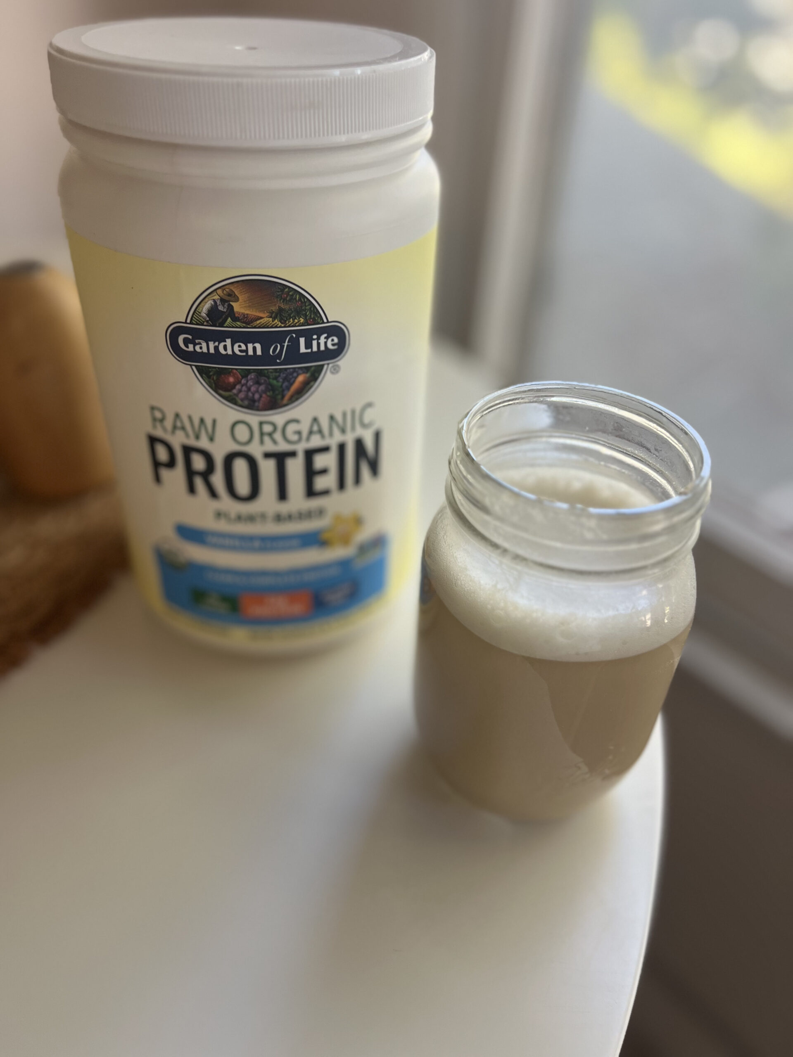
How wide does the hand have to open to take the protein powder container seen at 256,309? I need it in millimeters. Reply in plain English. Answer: The width of the protein powder container seen at 256,309 is 105 millimeters.
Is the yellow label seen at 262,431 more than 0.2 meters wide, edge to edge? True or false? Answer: False.
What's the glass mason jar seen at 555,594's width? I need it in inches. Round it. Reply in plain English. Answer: The glass mason jar seen at 555,594 measures 3 inches across.
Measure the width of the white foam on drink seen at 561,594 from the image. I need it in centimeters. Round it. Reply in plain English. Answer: The span of the white foam on drink seen at 561,594 from edge to edge is 8 centimeters.
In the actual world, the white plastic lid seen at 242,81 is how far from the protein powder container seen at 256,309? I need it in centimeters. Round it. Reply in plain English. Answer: The white plastic lid seen at 242,81 and the protein powder container seen at 256,309 are 6 centimeters apart.
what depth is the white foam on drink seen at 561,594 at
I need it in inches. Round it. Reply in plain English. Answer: The depth of the white foam on drink seen at 561,594 is 14 inches.
